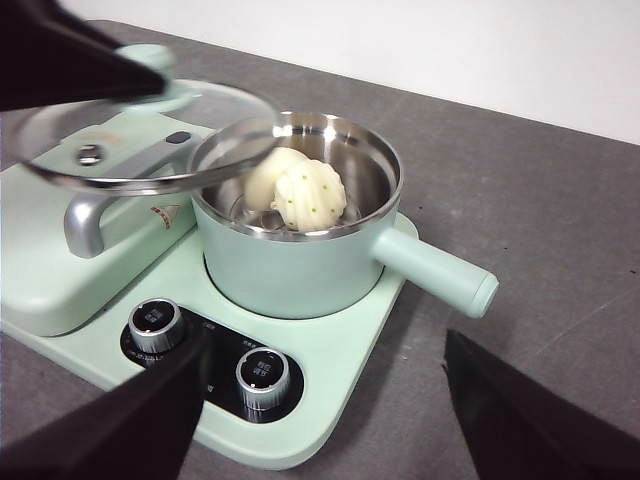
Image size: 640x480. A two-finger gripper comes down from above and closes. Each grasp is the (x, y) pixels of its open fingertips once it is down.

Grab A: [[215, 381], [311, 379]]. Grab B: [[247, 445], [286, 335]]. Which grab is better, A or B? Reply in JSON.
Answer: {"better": "A", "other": "blocked"}

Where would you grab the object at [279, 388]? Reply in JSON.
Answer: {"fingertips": [[219, 388], [306, 377]]}

